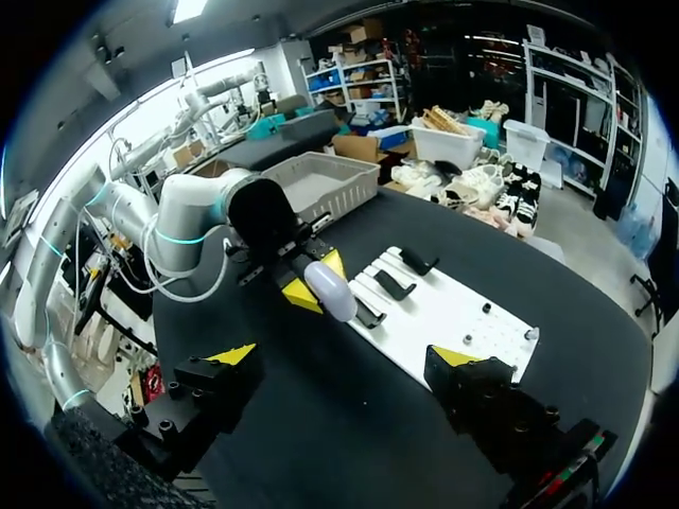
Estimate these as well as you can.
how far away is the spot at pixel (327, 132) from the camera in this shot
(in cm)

Close to 131.6 cm.

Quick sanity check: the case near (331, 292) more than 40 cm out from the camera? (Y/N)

N

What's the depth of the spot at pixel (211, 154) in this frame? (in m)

2.251 m, roughly.

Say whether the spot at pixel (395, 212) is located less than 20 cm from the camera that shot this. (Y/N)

N

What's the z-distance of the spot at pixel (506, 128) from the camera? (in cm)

84.8 cm from the camera.

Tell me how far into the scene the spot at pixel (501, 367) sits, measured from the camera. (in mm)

Somewhere near 62 mm.

